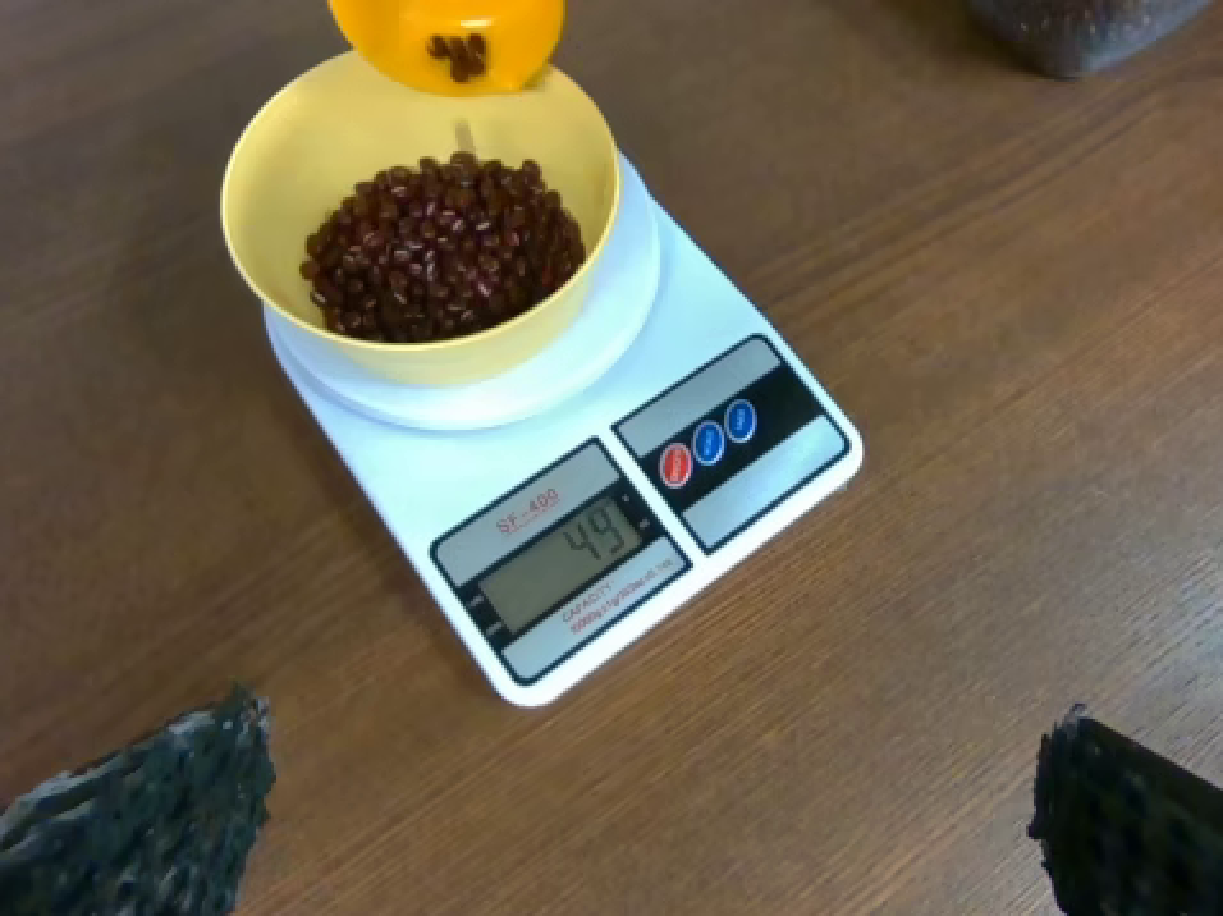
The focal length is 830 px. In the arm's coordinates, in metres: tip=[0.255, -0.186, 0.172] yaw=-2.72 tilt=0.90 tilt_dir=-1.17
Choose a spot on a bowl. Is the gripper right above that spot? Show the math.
Bowl: pixel (344, 126)
Going straight down, the gripper lands at: (648, 821)
Gap right in the image ≈ -0.107 m
Gap up in the image ≈ 0.213 m
Image right, in the arm's axes = (cos(yaw), sin(yaw)) = (cos(-2.72), sin(-2.72)) = (-0.912, -0.409)
Image up, in the arm's axes = (-sin(yaw), cos(yaw)) = (0.409, -0.912)
Move = gap right × image right + gap up × image up = -0.107 × (-0.912, -0.409) + 0.213 × (0.409, -0.912) = (0.185, -0.150) m
New position = tip + move = (0.255, -0.186) + (0.185, -0.150) = (0.440, -0.336) m
Distance to move = √(0.185² + (-0.150)²) = 0.238 m
Lined up (within 0.02 m)? 0.238 ≥ 0.02, so no
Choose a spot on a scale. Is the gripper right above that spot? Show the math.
Scale: pixel (582, 482)
Going straight down, the gripper lands at: (648, 821)
Gap right in the image ≈ -0.024 m
Gap up in the image ≈ 0.105 m
Image right, in the arm's axes = (cos(yaw), sin(yaw)) = (cos(-2.72), sin(-2.72)) = (-0.912, -0.409)
Image up, in the arm's axes = (-sin(yaw), cos(yaw)) = (0.409, -0.912)
Move = gap right × image right + gap up × image up = -0.024 × (-0.912, -0.409) + 0.105 × (0.409, -0.912) = (0.065, -0.086) m
New position = tip + move = (0.255, -0.186) + (0.065, -0.086) = (0.320, -0.272) m
Distance to move = √(0.065² + (-0.086)²) = 0.108 m
Lined up (within 0.02 m)? 0.108 ≥ 0.02, so no
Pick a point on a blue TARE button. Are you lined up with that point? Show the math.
Blue TARE button: pixel (743, 413)
Going straight down, the gripper lands at: (648, 821)
Gap right in the image ≈ 0.032 m
Gap up in the image ≈ 0.134 m
Image right, in the arm's axes = (cos(yaw), sin(yaw)) = (cos(-2.72), sin(-2.72)) = (-0.912, -0.409)
Image up, in the arm's axes = (-sin(yaw), cos(yaw)) = (0.409, -0.912)
Move = gap right × image right + gap up × image up = 0.032 × (-0.912, -0.409) + 0.134 × (0.409, -0.912) = (0.026, -0.135) m
New position = tip + move = (0.255, -0.186) + (0.026, -0.135) = (0.281, -0.321) m
Distance to move = √(0.026² + (-0.135)²) = 0.137 m
Lined up (within 0.02 m)? 0.137 ≥ 0.02, so no
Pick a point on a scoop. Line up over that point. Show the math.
Scoop: pixel (418, 37)
Going straight down, the gripper lands at: (648, 821)
Gap right in the image ≈ -0.068 m
Gap up in the image ≈ 0.197 m
Image right, in the arm's axes = (cos(yaw), sin(yaw)) = (cos(-2.72), sin(-2.72)) = (-0.912, -0.409)
Image up, in the arm's axes = (-sin(yaw), cos(yaw)) = (0.409, -0.912)
Move = gap right × image right + gap up × image up = -0.068 × (-0.912, -0.409) + 0.197 × (0.409, -0.912) = (0.143, -0.152) m
New position = tip + move = (0.255, -0.186) + (0.143, -0.152) = (0.398, -0.338) m
Distance to move = √(0.143² + (-0.152)²) = 0.209 m
Lined up to begin with (within 0.02 m)? 0.209 ≥ 0.02, so no
